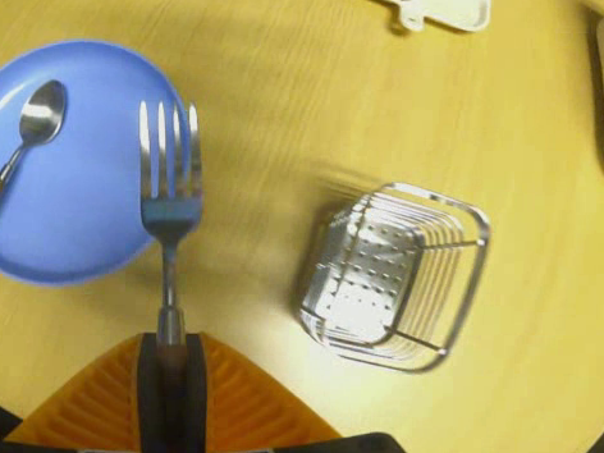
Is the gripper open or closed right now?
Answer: Closed, holding a fork
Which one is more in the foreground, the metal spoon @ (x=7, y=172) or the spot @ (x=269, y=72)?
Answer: metal spoon
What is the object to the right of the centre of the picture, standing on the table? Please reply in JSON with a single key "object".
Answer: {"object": "silver metal wire basket"}
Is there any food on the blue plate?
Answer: No, there is no food on it.
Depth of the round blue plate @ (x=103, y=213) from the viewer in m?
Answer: 0.272
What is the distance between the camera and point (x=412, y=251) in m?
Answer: 0.299
